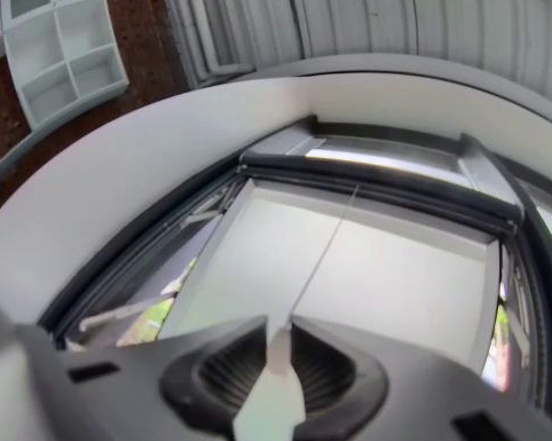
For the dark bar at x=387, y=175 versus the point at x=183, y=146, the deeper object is the point at x=183, y=146.
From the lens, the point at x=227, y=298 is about 469 mm away.
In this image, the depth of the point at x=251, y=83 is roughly 594 mm.
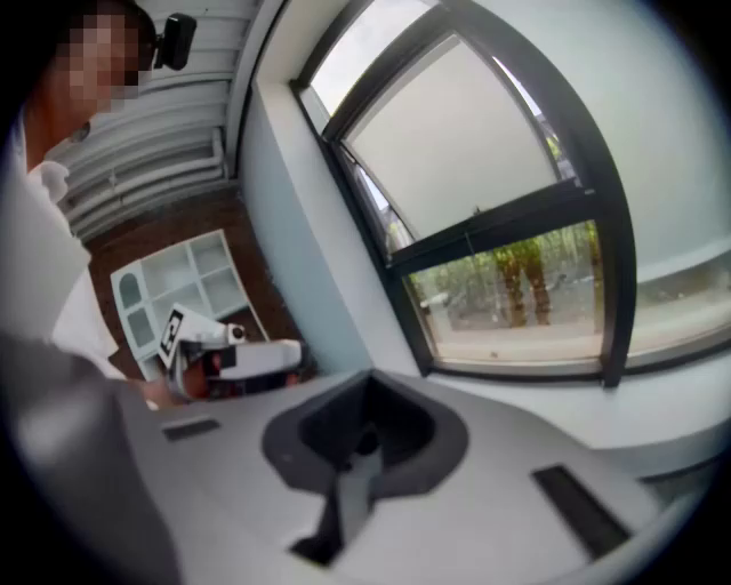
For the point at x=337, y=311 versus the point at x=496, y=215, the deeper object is the point at x=337, y=311.
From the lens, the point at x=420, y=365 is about 927 mm away.
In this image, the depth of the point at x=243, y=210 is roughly 1501 mm.
